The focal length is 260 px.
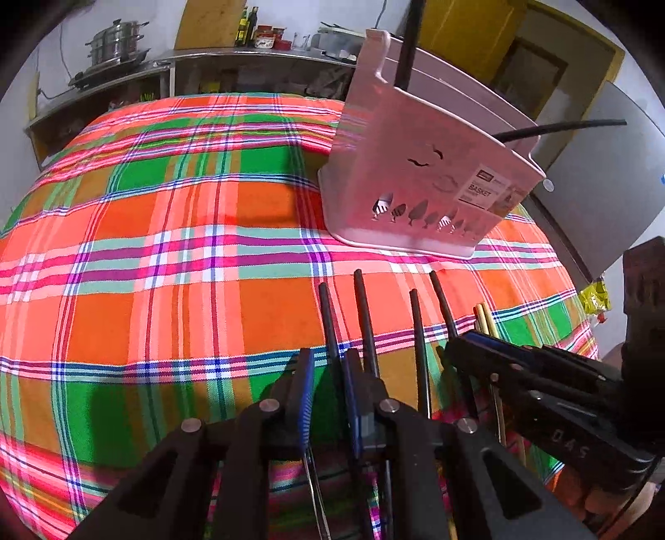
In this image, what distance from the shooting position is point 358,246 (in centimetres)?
17.7

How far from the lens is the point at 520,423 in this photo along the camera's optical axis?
0.078 m

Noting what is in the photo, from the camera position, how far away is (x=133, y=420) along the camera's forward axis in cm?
8.1

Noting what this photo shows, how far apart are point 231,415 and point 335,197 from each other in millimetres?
149

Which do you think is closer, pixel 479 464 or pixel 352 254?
pixel 479 464

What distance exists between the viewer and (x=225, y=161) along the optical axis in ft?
0.594

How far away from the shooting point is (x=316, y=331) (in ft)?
0.442

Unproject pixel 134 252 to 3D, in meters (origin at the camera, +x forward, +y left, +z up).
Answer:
(0.123, 0.120, 0.023)

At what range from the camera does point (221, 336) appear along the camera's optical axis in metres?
0.118

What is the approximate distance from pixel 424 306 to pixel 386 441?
0.376 ft

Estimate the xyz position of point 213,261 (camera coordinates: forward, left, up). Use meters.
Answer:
(0.136, 0.067, 0.017)

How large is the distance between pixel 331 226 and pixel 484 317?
0.134 meters

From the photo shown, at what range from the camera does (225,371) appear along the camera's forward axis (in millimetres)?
110

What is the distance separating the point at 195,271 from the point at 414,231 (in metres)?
0.151

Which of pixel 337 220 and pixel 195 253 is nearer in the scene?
pixel 195 253

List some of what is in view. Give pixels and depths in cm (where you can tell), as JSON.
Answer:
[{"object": "black chopstick", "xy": [329, 327], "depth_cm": 13.7}, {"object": "steel steamer pot", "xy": [116, 42]}, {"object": "shelf", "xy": [207, 57]}, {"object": "bright plaid cloth", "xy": [166, 249], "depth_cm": 13.1}]

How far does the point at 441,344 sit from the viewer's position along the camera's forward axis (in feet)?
0.500

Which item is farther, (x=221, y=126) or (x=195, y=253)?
(x=221, y=126)
